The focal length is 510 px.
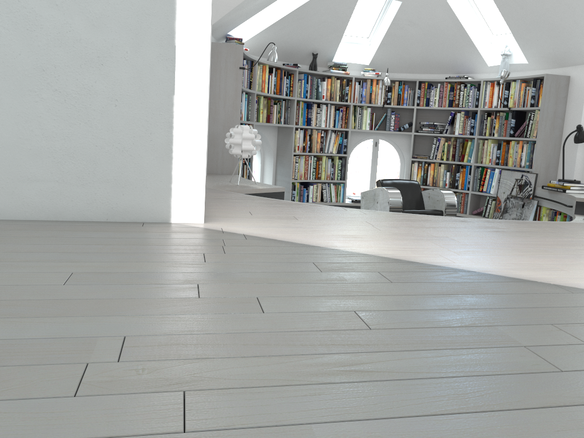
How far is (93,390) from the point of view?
920 millimetres

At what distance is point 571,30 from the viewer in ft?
18.2

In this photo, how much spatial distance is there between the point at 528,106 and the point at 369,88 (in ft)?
7.16

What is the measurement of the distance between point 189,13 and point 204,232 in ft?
3.44

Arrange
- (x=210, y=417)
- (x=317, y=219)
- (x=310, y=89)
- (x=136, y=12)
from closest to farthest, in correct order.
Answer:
(x=210, y=417), (x=136, y=12), (x=317, y=219), (x=310, y=89)

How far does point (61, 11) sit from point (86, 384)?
1.94 metres

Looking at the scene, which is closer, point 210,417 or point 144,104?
point 210,417

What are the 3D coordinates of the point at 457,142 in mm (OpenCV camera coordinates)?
(2363, -870, 7210)

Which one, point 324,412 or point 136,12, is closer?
point 324,412

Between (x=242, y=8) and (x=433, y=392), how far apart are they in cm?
466

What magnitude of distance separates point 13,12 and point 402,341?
2191 mm

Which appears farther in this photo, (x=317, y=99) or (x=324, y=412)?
(x=317, y=99)

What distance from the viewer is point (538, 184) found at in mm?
6269

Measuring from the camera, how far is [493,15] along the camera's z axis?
1913 centimetres

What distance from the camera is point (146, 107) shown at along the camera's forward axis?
244 cm

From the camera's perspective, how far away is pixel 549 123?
6176 mm

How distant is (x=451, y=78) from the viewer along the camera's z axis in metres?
7.18

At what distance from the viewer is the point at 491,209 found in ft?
22.5

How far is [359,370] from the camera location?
1.06m

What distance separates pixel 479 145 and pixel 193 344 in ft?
21.7

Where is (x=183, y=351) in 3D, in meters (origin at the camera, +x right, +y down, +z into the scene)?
(-0.24, 0.32, 1.10)

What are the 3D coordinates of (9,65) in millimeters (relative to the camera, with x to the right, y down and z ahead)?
(-1282, -626, 2293)

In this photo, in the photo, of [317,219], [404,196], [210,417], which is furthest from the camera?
[404,196]
